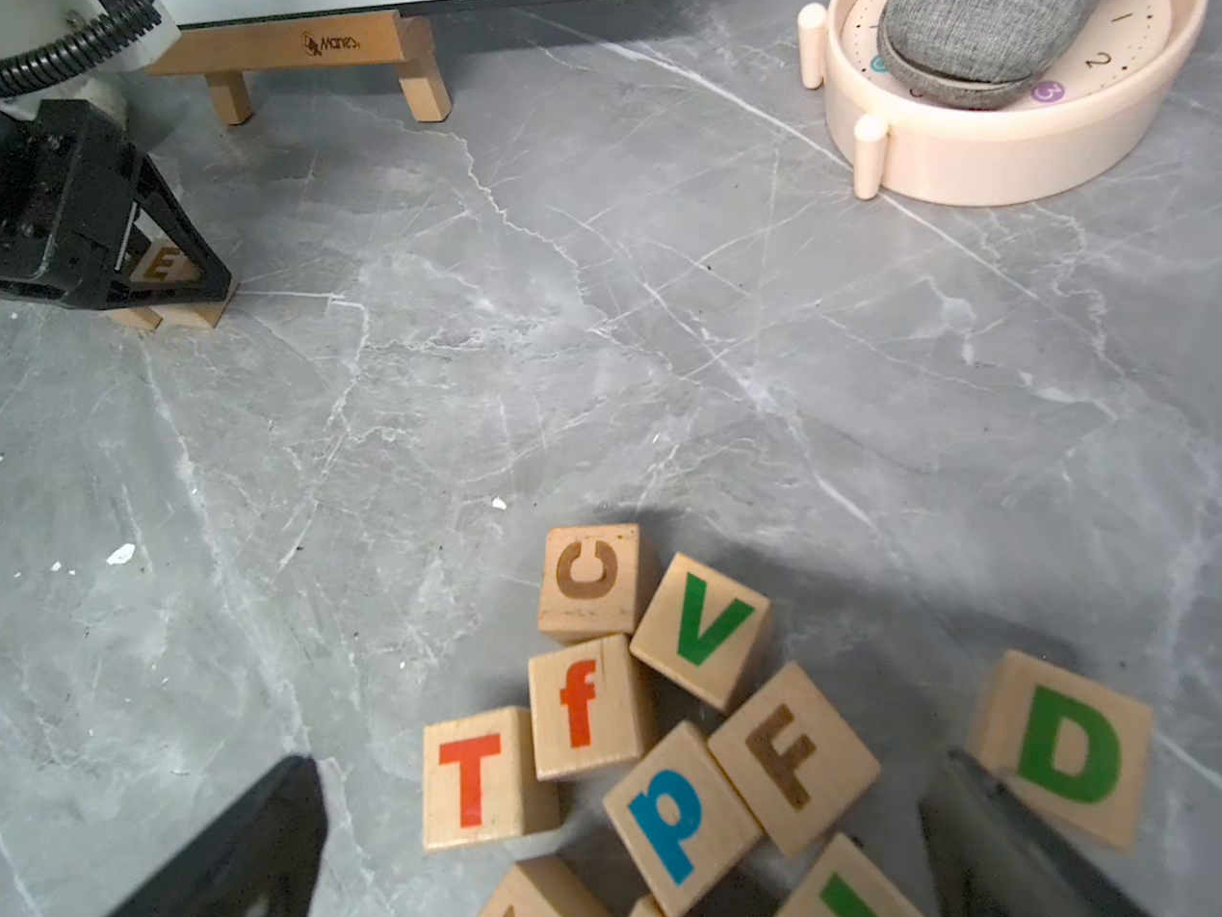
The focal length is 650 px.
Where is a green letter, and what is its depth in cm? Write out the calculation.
Pixel: (1053, 706)
Opposite edges: (1052, 792), (1088, 704)
Apparent span = √((1088 − 1052)² + (792 − 704)²) = 95 px
Real span ≈ 2.0 cm
Distance from the camera = focal length × real span / apparent span = 650 × 2.0 / 95 = 13.7 cm
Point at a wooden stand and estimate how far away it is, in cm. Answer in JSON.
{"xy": [348, 39], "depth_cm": 32.5}
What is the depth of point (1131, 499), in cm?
19.0
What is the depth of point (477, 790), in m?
0.174
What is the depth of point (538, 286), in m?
0.287
